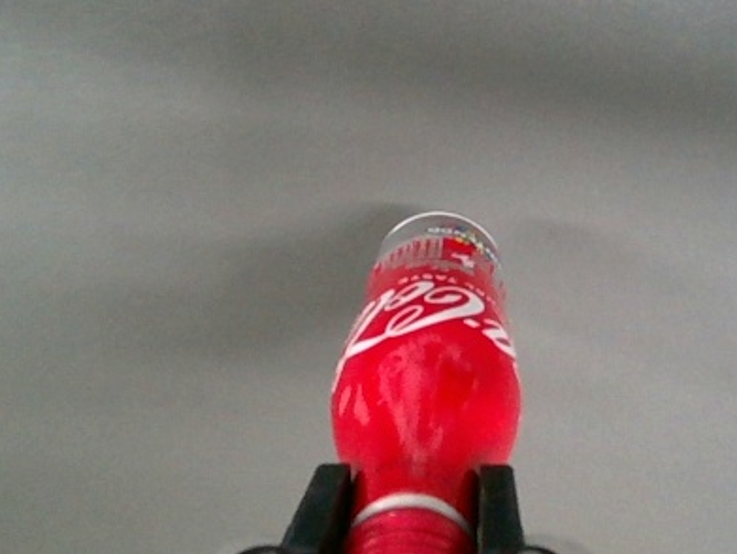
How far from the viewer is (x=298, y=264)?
372 mm

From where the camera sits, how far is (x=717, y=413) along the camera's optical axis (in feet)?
1.227

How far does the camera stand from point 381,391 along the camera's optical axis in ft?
0.549

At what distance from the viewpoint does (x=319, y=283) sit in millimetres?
374

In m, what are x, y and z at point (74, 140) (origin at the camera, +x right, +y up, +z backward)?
(-0.141, 0.066, -0.366)

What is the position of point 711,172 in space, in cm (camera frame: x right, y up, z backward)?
(16.9, 5.2, -34.0)

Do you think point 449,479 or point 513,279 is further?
point 513,279

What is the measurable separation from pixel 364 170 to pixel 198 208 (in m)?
0.084

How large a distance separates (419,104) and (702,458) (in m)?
0.244

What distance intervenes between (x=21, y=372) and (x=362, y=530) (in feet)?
1.062

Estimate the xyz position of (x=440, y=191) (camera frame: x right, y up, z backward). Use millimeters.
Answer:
(36, 42, -355)

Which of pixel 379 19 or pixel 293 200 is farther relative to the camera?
pixel 293 200

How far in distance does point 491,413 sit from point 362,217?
0.210m

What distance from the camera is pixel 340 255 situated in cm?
36.9

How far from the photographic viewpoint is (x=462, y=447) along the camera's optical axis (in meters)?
0.153

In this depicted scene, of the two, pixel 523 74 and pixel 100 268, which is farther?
pixel 100 268

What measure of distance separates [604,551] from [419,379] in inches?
11.72

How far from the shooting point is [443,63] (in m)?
0.338

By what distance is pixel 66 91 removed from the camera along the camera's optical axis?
0.359 m

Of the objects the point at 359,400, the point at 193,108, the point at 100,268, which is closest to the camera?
the point at 359,400

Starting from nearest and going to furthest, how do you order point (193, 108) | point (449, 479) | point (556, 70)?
point (449, 479) < point (556, 70) < point (193, 108)

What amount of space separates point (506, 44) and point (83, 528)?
0.347 metres

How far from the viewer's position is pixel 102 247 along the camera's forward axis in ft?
1.244
